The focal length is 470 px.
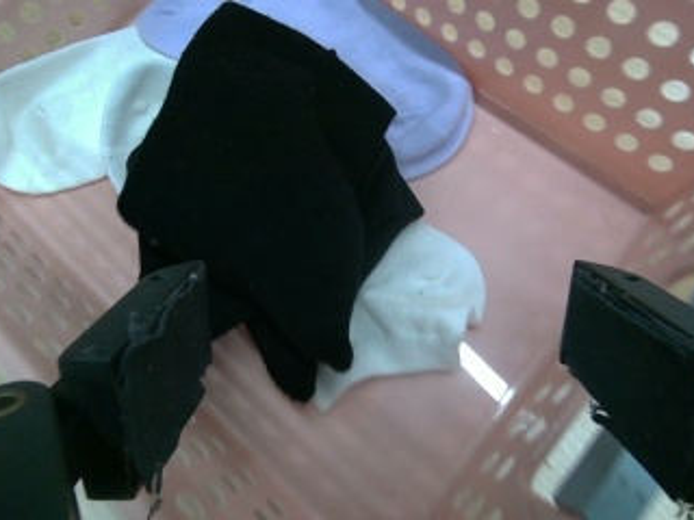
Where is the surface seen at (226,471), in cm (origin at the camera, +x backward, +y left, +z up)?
(-17.4, 4.5, -7.8)

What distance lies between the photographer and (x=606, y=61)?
171 mm

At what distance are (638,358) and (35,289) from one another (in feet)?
0.59

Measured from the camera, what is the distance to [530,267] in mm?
199

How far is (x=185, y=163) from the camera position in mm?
168

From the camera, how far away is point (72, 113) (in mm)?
230

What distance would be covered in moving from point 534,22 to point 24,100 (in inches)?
9.25

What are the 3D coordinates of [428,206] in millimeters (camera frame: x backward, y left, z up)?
(-209, -36, 24)

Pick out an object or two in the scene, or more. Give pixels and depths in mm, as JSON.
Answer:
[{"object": "black socks", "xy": [265, 204], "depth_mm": 166}, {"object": "lilac sock", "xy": [406, 83], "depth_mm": 223}, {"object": "white sock", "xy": [421, 297], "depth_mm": 188}]

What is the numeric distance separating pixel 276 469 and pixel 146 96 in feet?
0.56

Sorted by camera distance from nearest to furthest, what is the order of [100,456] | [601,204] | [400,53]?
[100,456], [601,204], [400,53]

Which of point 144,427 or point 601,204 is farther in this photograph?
point 601,204

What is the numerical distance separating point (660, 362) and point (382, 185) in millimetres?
130

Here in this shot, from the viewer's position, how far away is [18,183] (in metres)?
0.22

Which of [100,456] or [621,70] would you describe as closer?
[100,456]

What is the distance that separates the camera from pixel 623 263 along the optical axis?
19.2cm

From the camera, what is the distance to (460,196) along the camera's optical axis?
210 mm

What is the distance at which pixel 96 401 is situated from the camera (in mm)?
63
